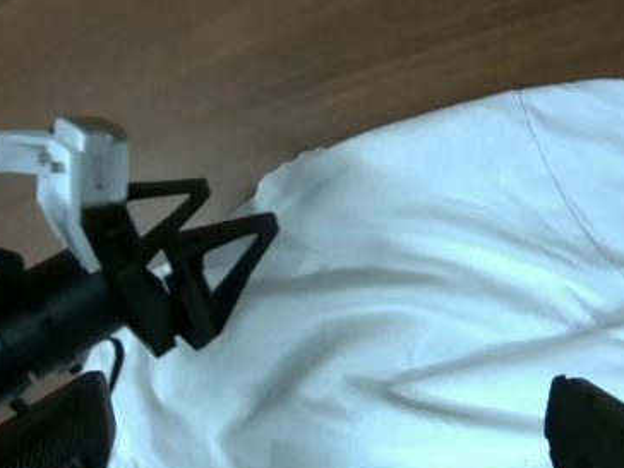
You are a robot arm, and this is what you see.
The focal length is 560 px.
The lateral shift required before the jaws line up with the white fabric at pixel (623,235) is 15.6 centimetres right.
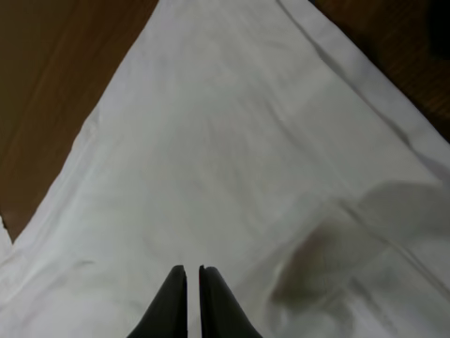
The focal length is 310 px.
The lateral shift required before the jaws line up with the white fabric at pixel (231,136) is 1.6 centimetres right.
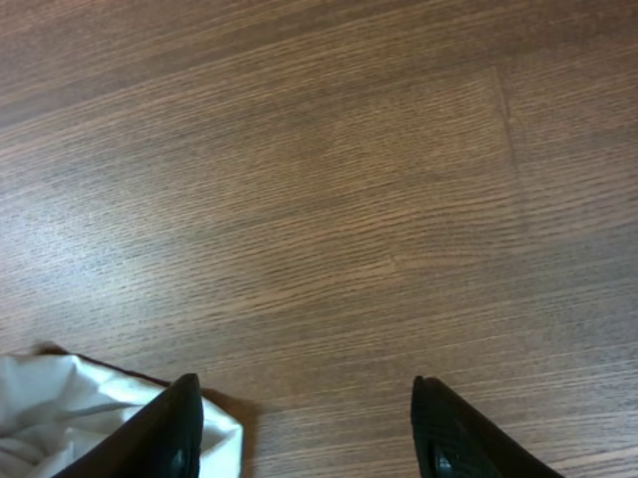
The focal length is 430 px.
The lateral shift required before the jaws line up with the white fabric at pixel (41,404) is 17.3 centimetres left.
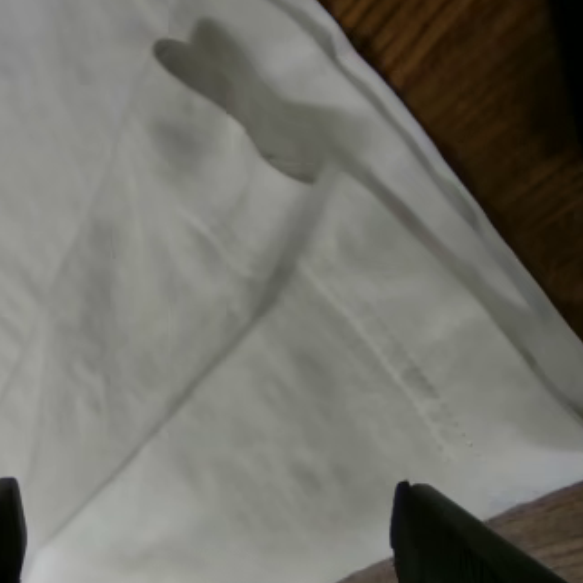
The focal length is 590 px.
The lateral shift required before the jaws line up with the white fabric at pixel (75,283) is 4.5 centimetres left.
